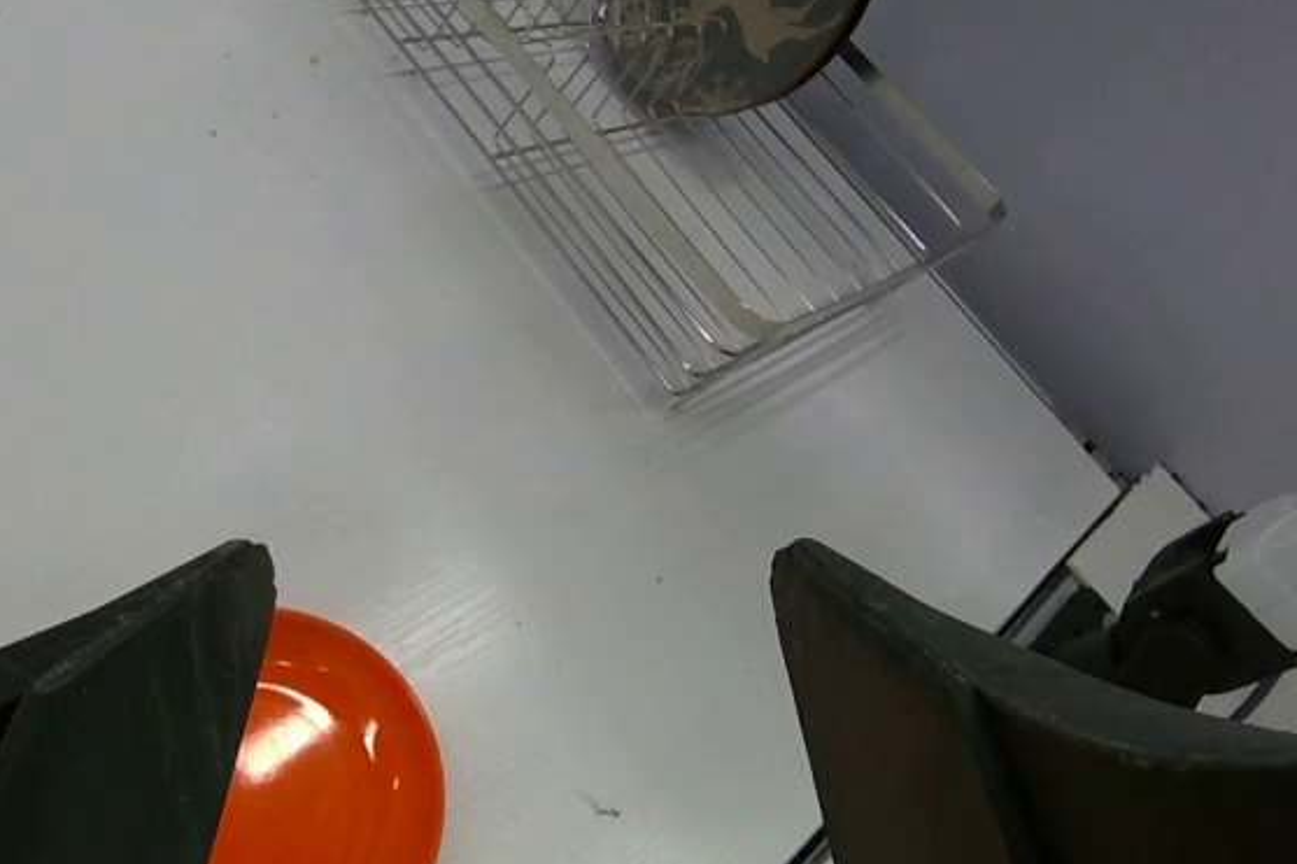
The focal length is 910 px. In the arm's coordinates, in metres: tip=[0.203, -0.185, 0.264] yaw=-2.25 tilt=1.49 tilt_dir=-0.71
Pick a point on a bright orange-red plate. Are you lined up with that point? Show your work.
Bright orange-red plate: at (331, 820)
Spot straight below the gripper: (286, 843)
Offset right in the image ≈ 0.017 m
Offset up in the image ≈ 0.010 m
Image right, in the arm's axes = (cos(yaw), sin(yaw)) = (cos(-2.25), sin(-2.25)) = (-0.628, -0.778)
Image up, in the arm's axes = (-sin(yaw), cos(yaw)) = (0.778, -0.628)
Move = offset right × image right + offset up × image up = 0.017 × (-0.628, -0.778) + 0.010 × (0.778, -0.628) = (-0.003, -0.020) m
New position = tip + move = (0.203, -0.185) + (-0.003, -0.020) = (0.200, -0.205) m
Distance to move = √((-0.003)² + (-0.020)²) = 0.02022 m
Lined up (within 0.02 m)? 0.02022 ≥ 0.02, so no
